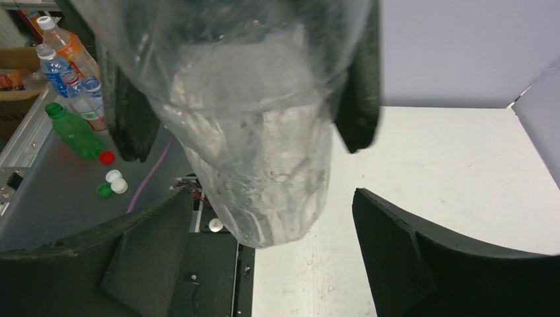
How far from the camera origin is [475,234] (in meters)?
0.599

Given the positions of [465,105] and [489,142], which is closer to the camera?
[489,142]

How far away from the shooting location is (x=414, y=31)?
2.034ft

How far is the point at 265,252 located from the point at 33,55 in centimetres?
127.5

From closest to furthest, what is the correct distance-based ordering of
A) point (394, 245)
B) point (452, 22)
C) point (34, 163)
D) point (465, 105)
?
1. point (394, 245)
2. point (452, 22)
3. point (34, 163)
4. point (465, 105)

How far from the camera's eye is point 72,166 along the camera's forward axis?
2.210 ft

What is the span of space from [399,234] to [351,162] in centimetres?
61.6

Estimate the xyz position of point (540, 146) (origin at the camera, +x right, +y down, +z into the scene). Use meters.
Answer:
(0.665, -0.030, 0.717)

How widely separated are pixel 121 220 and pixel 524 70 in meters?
0.930

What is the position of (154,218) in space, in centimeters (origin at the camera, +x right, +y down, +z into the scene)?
(-4.5, 2.2, 10.4)

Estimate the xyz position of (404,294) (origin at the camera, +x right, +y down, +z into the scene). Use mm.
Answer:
(41, 44, 91)

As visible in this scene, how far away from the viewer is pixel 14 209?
61.4 cm

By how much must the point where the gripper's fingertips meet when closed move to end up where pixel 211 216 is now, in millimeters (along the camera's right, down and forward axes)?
(-136, 105, 454)

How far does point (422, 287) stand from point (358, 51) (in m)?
0.066

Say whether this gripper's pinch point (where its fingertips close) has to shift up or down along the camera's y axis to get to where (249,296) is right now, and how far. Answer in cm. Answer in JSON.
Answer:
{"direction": "down", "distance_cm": 23.6}

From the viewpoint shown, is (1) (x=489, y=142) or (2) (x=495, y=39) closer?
(2) (x=495, y=39)

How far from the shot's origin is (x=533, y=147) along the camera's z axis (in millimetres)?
724

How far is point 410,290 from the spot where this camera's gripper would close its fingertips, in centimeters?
7.9

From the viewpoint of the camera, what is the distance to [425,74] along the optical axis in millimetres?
716

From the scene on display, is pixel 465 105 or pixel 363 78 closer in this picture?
pixel 363 78

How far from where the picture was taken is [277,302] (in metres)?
0.520

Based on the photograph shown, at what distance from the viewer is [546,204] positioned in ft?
2.097

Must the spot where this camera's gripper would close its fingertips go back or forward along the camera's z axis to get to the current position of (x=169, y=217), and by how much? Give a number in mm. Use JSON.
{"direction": "back", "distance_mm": 31}

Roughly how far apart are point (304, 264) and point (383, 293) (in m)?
0.477

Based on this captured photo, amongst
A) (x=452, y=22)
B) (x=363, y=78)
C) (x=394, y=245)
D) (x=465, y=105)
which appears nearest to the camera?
(x=363, y=78)

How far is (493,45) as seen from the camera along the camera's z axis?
648 millimetres

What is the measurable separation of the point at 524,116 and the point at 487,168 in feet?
0.709
